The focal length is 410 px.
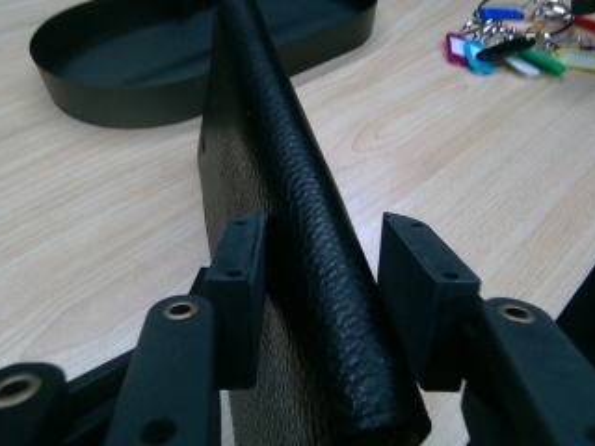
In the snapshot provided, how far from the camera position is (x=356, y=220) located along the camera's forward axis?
0.219m

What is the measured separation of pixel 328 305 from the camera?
0.081 metres

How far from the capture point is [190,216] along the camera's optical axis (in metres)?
0.216

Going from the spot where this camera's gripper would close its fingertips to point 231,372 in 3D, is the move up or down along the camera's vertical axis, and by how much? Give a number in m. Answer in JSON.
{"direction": "down", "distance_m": 0.022}

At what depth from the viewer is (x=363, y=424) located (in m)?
0.066

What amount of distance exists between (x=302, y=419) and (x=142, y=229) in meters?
0.158

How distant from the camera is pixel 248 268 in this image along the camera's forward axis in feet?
0.255

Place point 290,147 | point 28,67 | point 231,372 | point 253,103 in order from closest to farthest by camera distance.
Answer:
point 231,372 < point 290,147 < point 253,103 < point 28,67

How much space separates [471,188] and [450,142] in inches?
1.70

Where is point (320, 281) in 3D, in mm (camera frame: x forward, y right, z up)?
(85, 5, -12)

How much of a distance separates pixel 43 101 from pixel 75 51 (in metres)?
0.068

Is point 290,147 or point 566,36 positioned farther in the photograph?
point 566,36

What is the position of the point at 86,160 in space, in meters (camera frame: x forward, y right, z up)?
(0.242, -0.129, 0.038)

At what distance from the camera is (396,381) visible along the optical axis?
0.233 ft

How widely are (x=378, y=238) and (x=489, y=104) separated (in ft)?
0.532

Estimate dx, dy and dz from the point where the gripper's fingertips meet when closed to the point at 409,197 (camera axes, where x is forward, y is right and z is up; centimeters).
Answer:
(11.9, 5.8, 2.2)

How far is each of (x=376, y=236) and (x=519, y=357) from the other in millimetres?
153

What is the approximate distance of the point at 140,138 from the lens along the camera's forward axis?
25.8 cm

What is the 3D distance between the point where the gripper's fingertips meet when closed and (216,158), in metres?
0.100

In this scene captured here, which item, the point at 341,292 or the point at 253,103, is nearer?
the point at 341,292

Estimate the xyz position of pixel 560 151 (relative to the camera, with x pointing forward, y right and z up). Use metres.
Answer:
(0.266, 0.171, 0.046)

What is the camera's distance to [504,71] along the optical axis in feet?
1.089

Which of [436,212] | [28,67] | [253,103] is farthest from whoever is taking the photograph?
[28,67]

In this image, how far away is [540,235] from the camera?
217 millimetres

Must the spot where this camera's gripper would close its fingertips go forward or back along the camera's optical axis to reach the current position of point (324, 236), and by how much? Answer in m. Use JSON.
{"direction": "back", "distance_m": 0.022}

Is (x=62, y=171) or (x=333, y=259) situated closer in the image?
(x=333, y=259)

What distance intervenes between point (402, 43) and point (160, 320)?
35.9 centimetres
